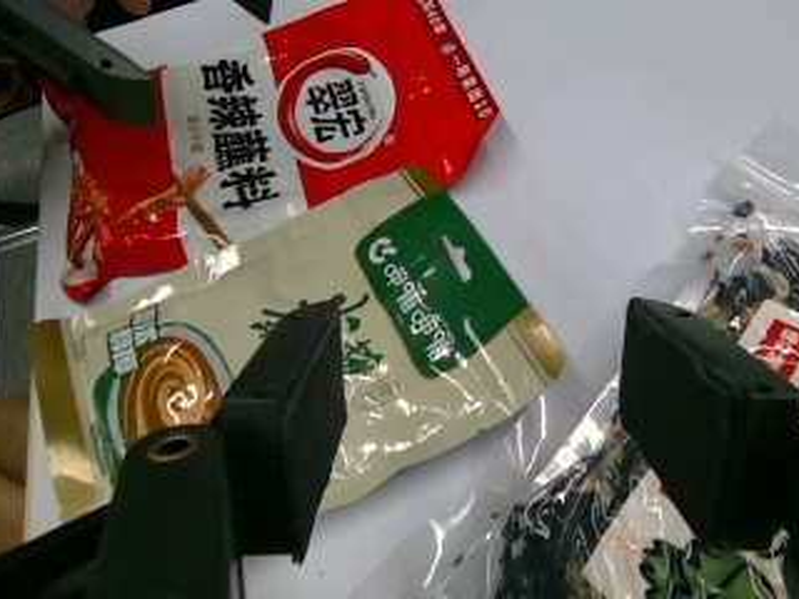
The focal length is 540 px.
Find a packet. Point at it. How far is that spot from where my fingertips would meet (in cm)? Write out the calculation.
Where the fingertips would meet: at (479, 331), depth ≈ 11.2 cm
Packet: at (295, 118), depth ≈ 28.6 cm
Ahead = object depth - fingertip depth = 28.6 - 11.2 = 17.4 cm
Right of the fingertips ≈ -8.3 cm
Down from the fingertips ≈ -10.2 cm
Total distance = √(ahead² + right² + down²) = √(17.4² + (-8.3)² + (-10.2)²) = 21.8 cm
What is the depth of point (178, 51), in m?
0.33
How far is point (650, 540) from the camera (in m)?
0.16
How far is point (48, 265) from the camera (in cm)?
25.9
